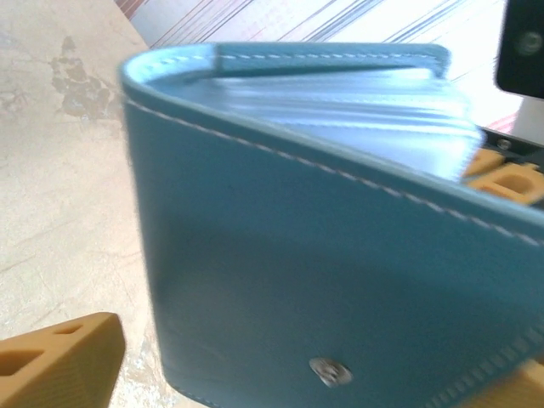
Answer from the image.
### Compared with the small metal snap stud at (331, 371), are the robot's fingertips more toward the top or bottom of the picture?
The robot's fingertips are nearer the top of the picture than the small metal snap stud at (331, 371).

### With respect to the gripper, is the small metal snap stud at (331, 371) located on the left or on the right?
Right, I think.

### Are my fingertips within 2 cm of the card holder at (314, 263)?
No

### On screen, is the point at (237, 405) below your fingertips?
Yes.

